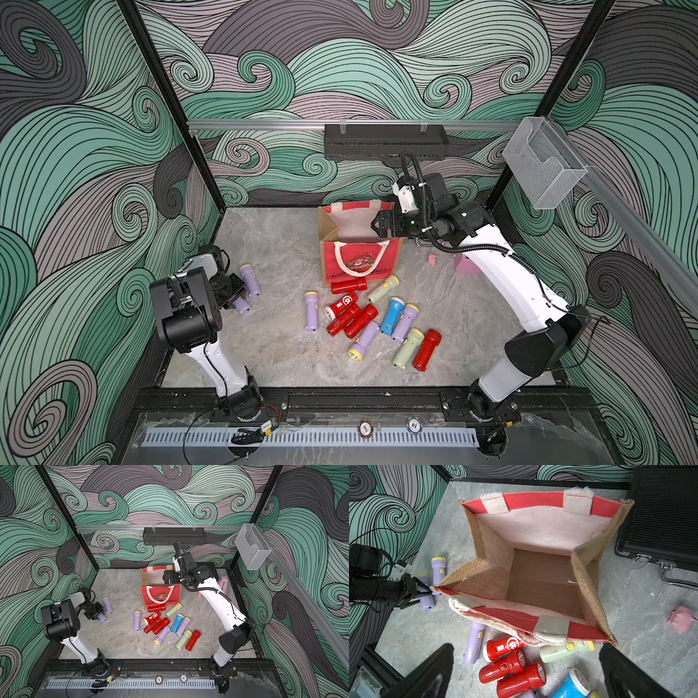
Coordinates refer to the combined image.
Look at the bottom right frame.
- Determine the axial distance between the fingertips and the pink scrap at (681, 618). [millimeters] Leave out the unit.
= 156
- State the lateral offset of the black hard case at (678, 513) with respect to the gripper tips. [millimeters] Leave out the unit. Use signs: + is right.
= +321
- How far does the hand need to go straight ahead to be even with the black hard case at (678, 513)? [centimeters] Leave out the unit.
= 26.2
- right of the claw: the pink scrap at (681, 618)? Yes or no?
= yes
